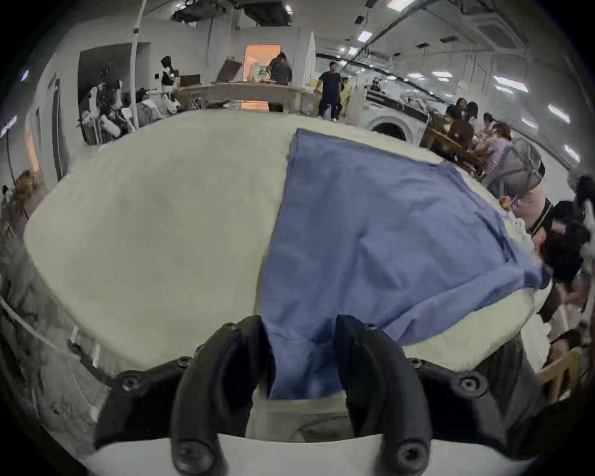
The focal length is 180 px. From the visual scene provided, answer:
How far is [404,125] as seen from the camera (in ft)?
3.526

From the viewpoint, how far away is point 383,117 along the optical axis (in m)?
1.069

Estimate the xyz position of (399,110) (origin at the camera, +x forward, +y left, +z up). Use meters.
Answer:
(0.992, -0.780, 0.977)

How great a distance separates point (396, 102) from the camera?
3.135 feet

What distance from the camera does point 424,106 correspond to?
42.92 inches

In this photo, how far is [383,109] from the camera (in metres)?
1.019

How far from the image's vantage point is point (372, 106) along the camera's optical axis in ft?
3.355

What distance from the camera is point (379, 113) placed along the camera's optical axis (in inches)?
41.35

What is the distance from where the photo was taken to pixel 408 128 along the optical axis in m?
1.081

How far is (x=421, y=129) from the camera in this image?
1.057 metres

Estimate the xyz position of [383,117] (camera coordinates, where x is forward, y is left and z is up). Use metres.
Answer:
(1.070, -0.656, 0.928)
